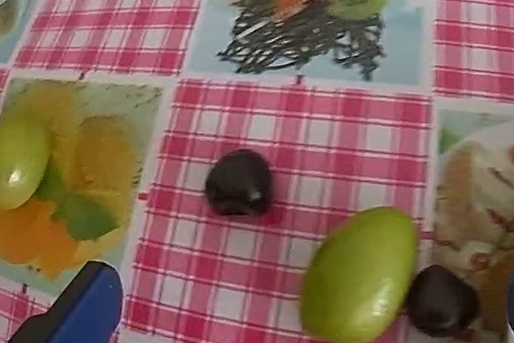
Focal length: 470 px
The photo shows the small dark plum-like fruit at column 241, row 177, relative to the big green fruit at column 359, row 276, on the left.
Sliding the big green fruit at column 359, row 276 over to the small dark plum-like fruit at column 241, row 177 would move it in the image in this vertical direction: up.
